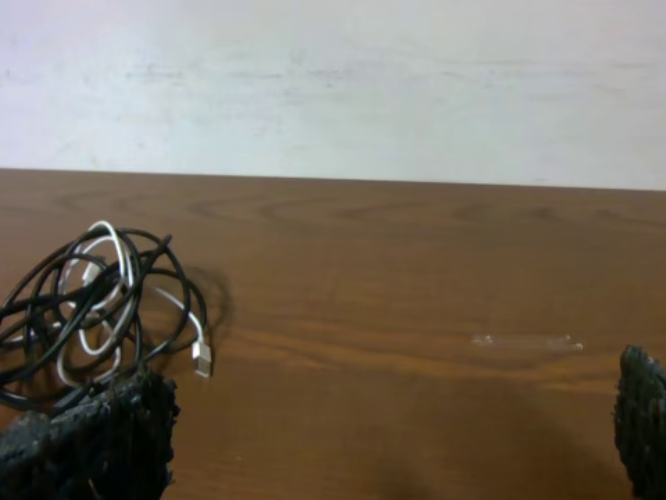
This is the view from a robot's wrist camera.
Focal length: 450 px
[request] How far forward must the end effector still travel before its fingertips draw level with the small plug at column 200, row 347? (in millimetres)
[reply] The small plug at column 200, row 347: 198 millimetres.
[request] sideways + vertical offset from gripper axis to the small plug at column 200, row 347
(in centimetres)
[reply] You'd move 13.6 centimetres to the left and 13.3 centimetres down.
